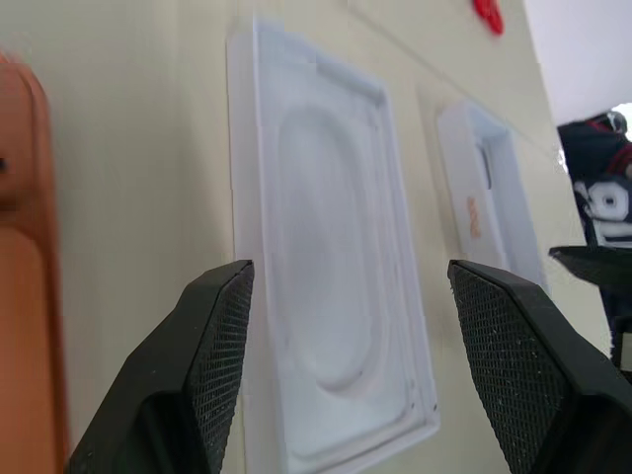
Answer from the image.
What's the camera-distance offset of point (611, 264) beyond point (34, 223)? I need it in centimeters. 8.3 cm
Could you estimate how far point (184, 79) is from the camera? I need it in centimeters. 15.2 cm
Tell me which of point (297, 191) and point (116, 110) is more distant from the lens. point (297, 191)
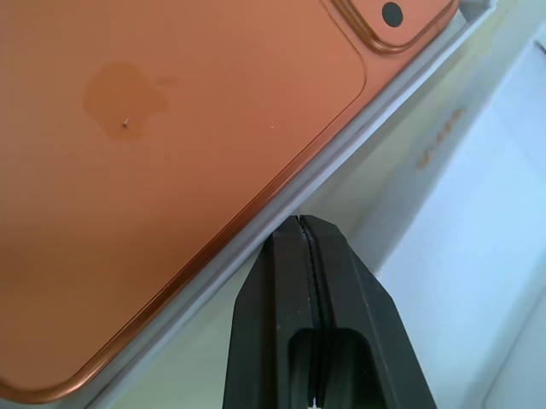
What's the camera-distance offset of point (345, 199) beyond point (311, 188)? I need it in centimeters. 2.4 cm
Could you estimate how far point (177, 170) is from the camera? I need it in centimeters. 8.4 cm
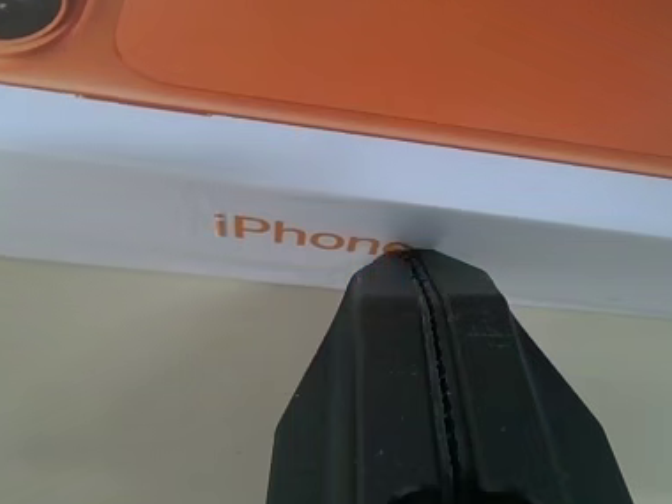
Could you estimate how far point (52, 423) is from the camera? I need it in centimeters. 11.3 cm
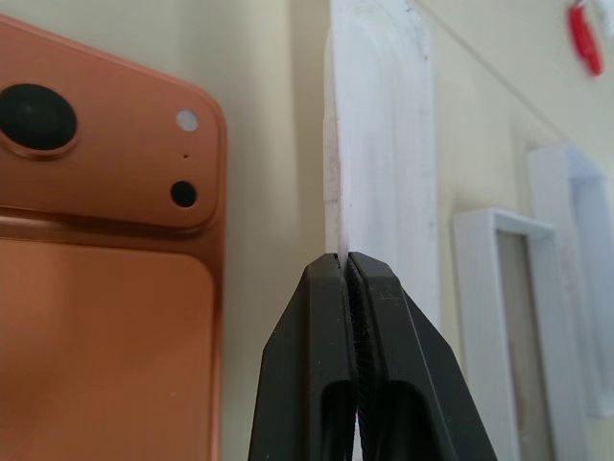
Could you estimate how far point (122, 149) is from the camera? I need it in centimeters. 9.3 cm
